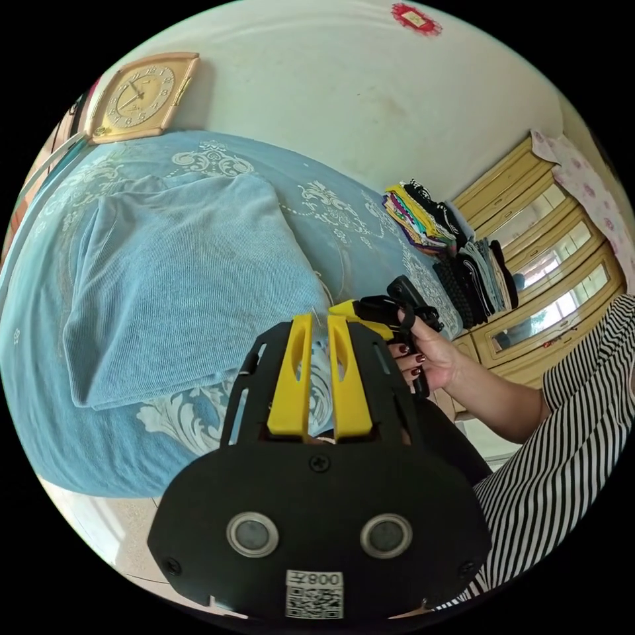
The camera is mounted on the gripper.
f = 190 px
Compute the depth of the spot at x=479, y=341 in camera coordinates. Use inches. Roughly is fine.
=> 51
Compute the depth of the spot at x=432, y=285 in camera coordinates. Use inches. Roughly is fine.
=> 30
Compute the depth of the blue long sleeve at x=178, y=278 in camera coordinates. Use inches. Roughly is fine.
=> 6
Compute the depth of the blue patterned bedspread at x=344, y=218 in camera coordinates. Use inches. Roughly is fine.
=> 22
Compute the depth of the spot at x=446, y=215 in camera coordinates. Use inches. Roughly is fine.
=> 28
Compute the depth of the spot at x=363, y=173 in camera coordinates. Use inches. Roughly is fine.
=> 35
